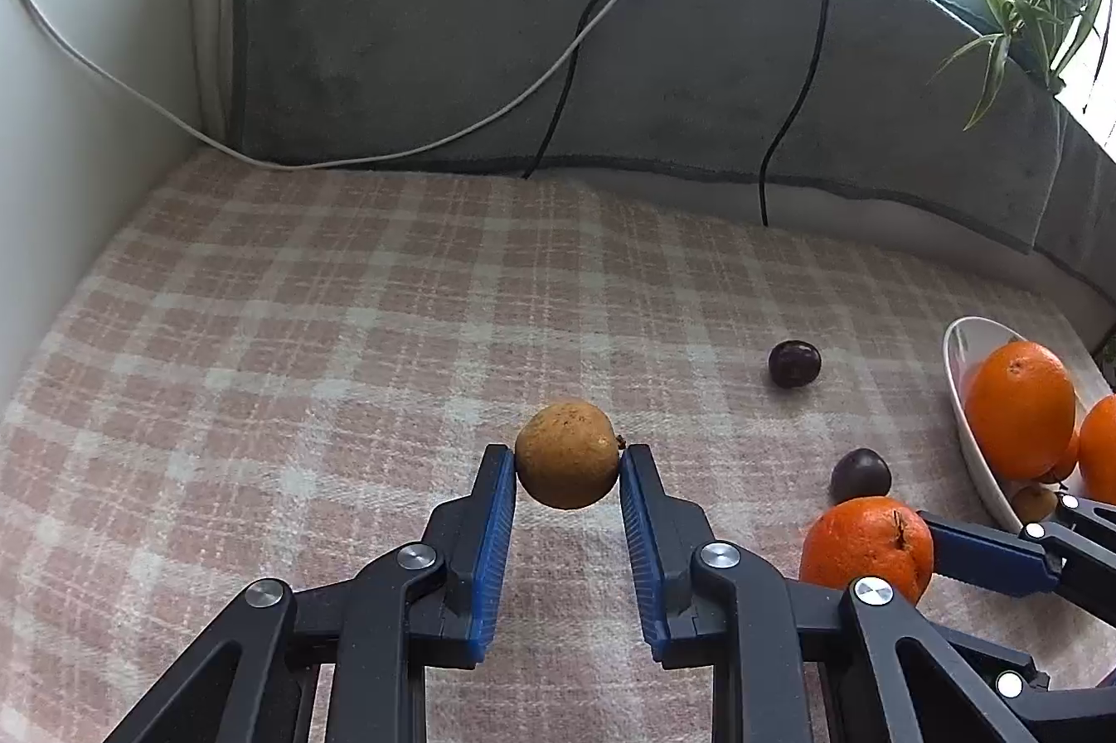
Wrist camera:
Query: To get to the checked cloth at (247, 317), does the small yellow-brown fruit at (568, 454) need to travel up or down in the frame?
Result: up
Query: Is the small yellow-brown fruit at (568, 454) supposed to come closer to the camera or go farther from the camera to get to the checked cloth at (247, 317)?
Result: farther
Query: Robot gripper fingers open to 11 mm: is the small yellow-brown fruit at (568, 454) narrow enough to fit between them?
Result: No.
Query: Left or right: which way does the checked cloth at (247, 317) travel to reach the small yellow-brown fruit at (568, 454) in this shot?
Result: right
